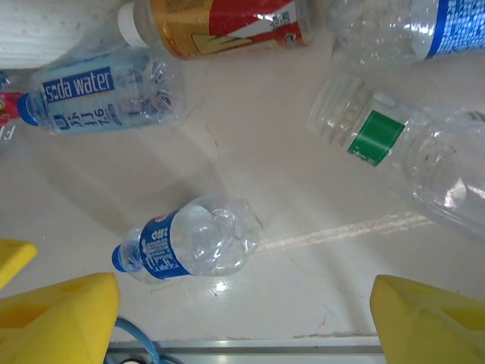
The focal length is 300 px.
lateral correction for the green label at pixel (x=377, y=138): right
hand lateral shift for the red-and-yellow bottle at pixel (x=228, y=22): 10 mm left
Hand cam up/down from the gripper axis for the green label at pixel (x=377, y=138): up
